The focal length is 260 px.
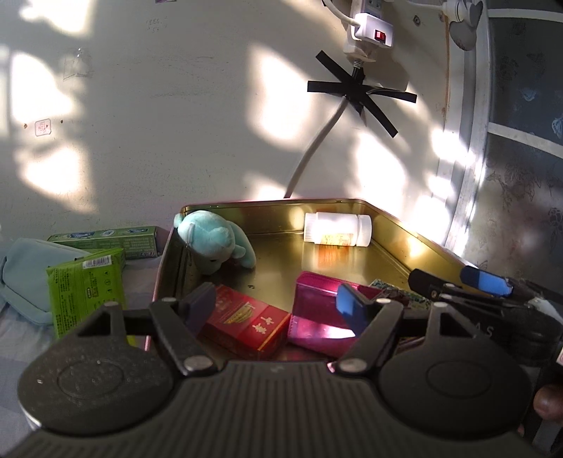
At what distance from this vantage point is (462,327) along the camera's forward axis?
68 millimetres

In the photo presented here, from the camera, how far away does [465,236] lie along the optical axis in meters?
0.497

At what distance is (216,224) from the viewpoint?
0.284 m

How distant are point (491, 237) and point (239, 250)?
0.519 meters

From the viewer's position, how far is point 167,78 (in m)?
0.297

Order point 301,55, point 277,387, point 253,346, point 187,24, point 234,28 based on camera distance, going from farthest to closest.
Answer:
point 301,55
point 234,28
point 187,24
point 253,346
point 277,387

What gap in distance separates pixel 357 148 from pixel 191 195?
286 mm

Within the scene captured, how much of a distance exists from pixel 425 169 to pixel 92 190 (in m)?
0.630

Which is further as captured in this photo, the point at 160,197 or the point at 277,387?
the point at 160,197

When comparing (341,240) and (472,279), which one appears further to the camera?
(341,240)

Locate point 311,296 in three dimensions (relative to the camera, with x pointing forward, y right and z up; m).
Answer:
(0.208, 0.030, -0.057)

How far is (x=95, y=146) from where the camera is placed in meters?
0.302

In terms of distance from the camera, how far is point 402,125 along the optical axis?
1.415 feet

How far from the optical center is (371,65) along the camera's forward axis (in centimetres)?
36.6

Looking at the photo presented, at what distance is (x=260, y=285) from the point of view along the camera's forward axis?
316 millimetres

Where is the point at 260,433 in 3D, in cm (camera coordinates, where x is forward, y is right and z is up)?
(3.7, -0.3, -3.8)

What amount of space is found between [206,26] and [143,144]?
19.3cm

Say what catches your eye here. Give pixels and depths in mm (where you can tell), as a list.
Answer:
- white pill bottle [338, 229]: 391 mm
- pink wallet [317, 317]: 209 mm
- gold metal tin [405, 229]: 340 mm
- red carton [246, 322]: 220 mm
- teal plush toy [211, 240]: 278 mm
- light blue pouch [25, 278]
